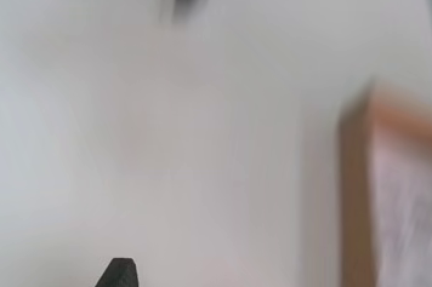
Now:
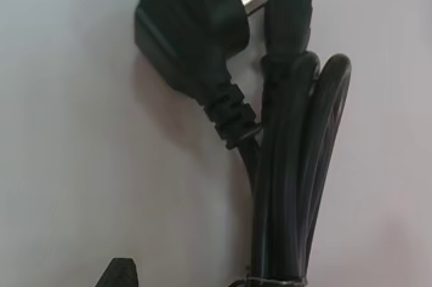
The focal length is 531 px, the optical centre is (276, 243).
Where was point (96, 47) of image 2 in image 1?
out of view
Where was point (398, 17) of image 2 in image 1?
out of view
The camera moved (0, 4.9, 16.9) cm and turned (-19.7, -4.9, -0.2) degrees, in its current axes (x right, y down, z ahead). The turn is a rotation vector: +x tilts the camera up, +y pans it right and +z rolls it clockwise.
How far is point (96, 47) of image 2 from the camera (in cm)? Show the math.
In image 1: out of view, so can't triangulate
Estimated depth ≈ 17.0 cm
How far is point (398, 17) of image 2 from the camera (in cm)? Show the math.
In image 1: out of view, so can't triangulate
Estimated depth ≈ 22.1 cm
